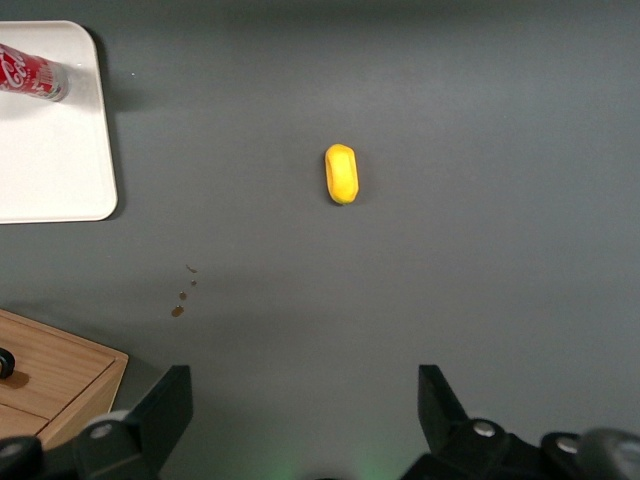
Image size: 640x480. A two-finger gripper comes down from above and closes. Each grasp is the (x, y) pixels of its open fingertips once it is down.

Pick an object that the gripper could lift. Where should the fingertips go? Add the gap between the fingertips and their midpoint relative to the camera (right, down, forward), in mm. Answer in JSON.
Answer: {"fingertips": [[319, 176], [361, 171]], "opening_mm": 61, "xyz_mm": [23, -95, 550]}

